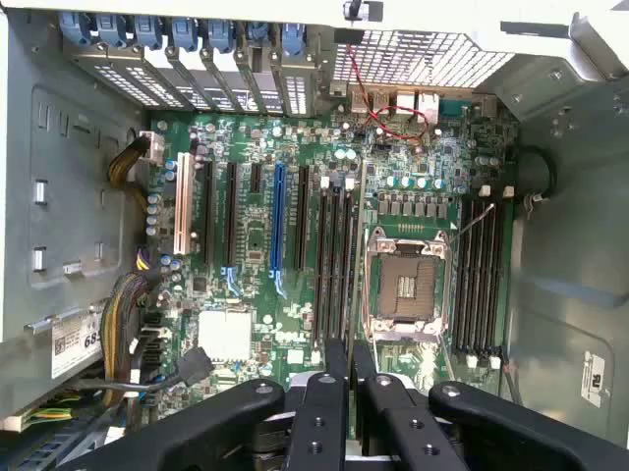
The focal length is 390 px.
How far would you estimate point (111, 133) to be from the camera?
11.16 inches

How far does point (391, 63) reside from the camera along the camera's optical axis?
0.258 m

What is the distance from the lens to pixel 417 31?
0.214 metres

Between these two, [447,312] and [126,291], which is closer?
[126,291]

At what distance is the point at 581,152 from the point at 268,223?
23.8 cm

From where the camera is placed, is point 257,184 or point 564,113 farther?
point 257,184

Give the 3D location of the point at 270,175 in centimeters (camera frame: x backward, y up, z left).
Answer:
(-33.4, 5.6, 3.7)

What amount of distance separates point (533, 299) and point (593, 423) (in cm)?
9.7

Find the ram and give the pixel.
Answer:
(358, 254)

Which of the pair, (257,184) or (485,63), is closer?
(485,63)

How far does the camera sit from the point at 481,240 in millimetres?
339

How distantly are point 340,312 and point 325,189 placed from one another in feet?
0.351

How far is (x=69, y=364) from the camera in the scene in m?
0.251

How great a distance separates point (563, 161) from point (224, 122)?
268 mm

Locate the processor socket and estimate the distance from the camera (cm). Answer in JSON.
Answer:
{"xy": [407, 285], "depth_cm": 34.0}

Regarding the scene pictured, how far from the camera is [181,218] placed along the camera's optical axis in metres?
0.322

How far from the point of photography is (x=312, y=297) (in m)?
0.340

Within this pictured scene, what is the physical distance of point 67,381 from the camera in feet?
0.861

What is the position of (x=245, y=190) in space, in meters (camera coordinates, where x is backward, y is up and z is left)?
(-0.334, 0.043, 0.059)
